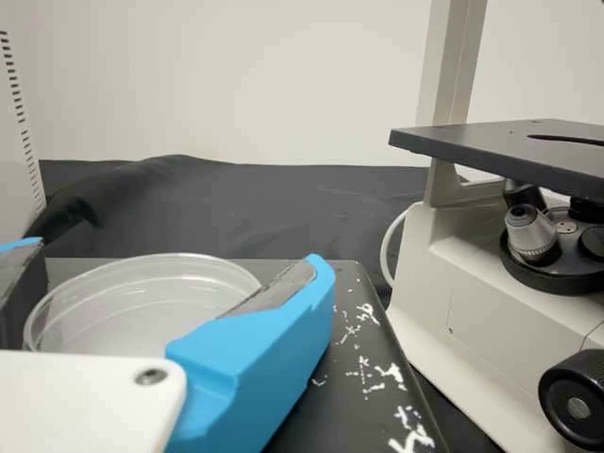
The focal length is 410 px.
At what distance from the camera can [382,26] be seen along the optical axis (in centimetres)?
87.3

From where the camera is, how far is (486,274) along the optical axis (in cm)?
28.9

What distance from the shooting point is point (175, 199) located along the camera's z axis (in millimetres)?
722

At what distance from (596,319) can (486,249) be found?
0.09 meters

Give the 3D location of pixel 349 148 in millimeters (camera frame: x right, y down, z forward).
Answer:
(124, -190, 988)

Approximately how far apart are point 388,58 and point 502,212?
0.65 meters

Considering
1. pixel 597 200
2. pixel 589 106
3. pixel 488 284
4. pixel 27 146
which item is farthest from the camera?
pixel 589 106

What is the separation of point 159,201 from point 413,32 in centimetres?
62.7

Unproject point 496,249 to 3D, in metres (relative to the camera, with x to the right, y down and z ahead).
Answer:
(0.148, 0.017, 0.310)

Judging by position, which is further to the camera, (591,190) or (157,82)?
(157,82)

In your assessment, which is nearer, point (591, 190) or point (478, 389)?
point (591, 190)

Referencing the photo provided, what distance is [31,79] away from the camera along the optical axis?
0.98 meters

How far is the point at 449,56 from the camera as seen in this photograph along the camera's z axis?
12.05 inches

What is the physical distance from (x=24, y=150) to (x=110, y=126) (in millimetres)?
526

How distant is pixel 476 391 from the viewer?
11.55 inches

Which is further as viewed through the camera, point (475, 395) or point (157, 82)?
point (157, 82)

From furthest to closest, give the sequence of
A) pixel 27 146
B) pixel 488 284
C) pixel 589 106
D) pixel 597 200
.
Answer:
pixel 589 106 > pixel 27 146 > pixel 488 284 > pixel 597 200

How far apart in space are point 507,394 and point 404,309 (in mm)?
110

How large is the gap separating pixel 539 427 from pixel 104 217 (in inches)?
22.46

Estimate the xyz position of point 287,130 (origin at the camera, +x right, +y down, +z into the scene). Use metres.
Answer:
(-0.026, -0.232, 0.983)

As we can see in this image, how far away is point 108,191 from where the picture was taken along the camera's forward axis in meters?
0.67

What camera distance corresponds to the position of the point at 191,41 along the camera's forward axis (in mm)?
915

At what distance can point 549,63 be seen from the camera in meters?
0.86
